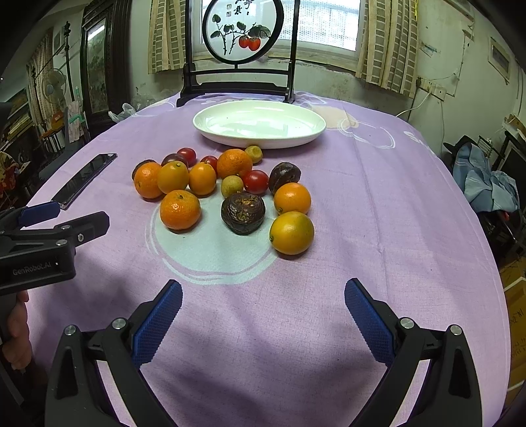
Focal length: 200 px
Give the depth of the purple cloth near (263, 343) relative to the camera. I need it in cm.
12.9 centimeters
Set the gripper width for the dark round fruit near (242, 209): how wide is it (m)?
0.043 meters
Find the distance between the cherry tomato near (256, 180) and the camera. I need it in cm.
22.7 centimeters
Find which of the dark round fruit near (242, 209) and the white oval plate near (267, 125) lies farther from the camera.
the white oval plate
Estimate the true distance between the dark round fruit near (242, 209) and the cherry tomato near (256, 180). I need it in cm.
5.2 centimeters
